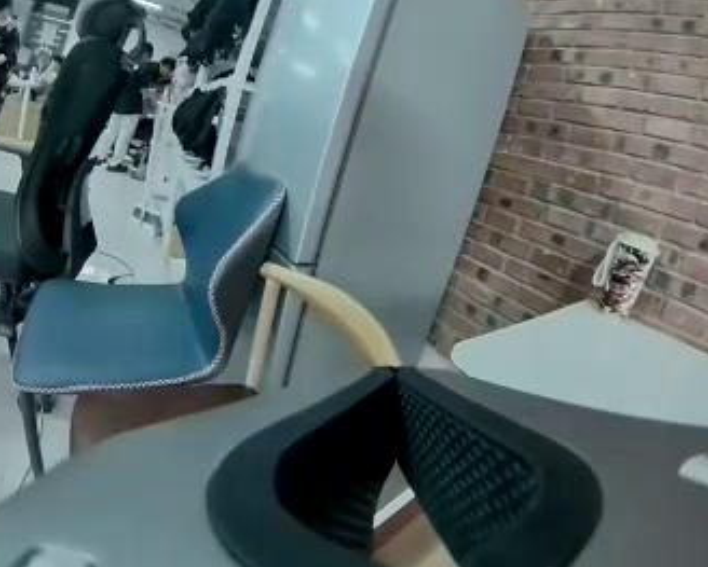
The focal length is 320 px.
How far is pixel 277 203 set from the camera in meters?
0.58

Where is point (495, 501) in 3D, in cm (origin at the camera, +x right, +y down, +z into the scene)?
(3.1, 5.2, 6.8)

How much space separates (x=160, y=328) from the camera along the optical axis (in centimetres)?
69.3

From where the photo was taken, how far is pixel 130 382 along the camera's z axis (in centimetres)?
54.0

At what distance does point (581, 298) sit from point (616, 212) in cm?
23.0

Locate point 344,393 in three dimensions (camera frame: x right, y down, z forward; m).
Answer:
(-0.003, 0.033, 0.098)

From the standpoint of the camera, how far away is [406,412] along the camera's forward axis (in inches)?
4.14

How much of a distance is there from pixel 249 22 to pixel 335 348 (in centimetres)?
94.1

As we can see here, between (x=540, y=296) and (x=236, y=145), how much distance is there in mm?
975

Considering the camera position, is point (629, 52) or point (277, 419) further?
point (629, 52)

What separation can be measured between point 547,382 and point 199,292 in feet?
2.21

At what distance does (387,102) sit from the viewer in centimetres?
54.1

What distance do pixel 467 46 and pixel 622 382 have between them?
2.325 feet

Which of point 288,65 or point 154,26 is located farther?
point 154,26

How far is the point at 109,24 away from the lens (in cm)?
55.1

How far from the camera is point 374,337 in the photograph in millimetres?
438

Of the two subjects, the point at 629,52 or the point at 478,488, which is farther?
the point at 629,52

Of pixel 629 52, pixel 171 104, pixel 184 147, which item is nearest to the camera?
pixel 629 52

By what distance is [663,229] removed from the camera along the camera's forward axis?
53.8cm

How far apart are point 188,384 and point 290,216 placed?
37.4 centimetres

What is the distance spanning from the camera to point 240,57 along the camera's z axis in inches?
30.87

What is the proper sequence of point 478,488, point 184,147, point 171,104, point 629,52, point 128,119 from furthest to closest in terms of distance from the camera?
point 128,119
point 171,104
point 184,147
point 629,52
point 478,488

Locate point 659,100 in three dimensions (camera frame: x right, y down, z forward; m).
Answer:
(0.713, -0.395, 0.487)
